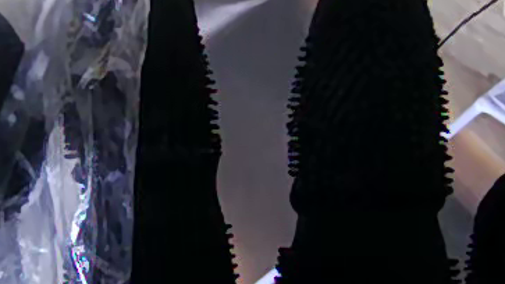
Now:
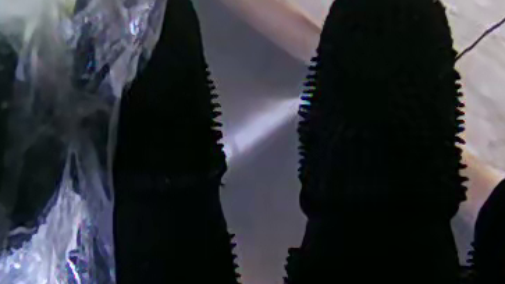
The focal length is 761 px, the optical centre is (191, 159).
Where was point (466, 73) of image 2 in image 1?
out of view
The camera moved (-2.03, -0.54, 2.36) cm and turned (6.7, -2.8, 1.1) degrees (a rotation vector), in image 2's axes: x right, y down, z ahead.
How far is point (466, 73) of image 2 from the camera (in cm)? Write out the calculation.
Match in image 1: out of view, so can't triangulate
Depth ~ 39.6 cm
